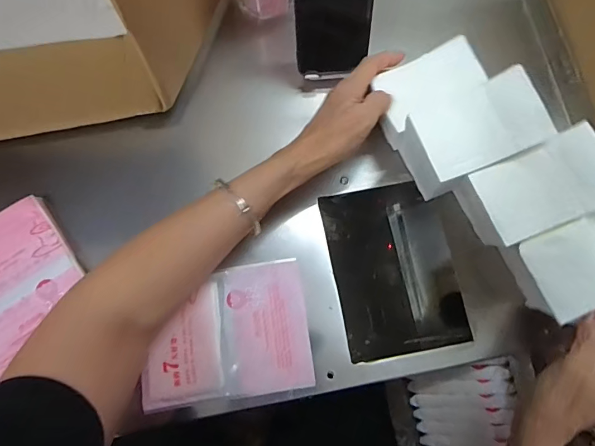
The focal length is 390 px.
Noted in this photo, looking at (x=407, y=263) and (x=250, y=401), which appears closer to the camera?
(x=250, y=401)

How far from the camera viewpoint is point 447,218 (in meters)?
0.42

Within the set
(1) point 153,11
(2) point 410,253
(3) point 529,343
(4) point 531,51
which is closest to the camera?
(1) point 153,11

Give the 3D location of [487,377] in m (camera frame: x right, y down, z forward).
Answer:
(0.206, 0.168, 0.420)

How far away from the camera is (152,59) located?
359mm

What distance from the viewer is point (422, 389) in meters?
0.46

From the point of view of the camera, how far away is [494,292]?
0.40 m

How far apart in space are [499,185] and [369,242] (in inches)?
8.25

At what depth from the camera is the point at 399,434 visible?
0.55m

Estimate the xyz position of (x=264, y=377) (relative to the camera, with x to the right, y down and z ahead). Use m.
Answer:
(-0.032, 0.148, 0.370)

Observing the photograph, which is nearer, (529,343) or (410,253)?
(529,343)

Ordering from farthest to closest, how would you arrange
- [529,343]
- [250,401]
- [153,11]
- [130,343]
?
[529,343] → [250,401] → [153,11] → [130,343]

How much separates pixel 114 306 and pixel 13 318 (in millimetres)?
155

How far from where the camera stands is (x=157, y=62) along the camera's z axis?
0.37m

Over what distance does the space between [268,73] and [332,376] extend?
1.259 ft

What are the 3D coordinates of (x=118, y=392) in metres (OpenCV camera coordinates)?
(-0.130, 0.123, 0.283)

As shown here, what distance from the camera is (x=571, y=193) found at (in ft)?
1.02

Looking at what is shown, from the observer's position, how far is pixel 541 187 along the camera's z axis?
1.045 ft

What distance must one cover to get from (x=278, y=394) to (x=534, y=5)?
526mm

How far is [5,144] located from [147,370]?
0.29 meters

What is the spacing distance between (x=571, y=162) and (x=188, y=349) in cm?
36.8

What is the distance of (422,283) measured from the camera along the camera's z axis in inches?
21.53

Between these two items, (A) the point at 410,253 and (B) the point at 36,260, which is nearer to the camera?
(B) the point at 36,260
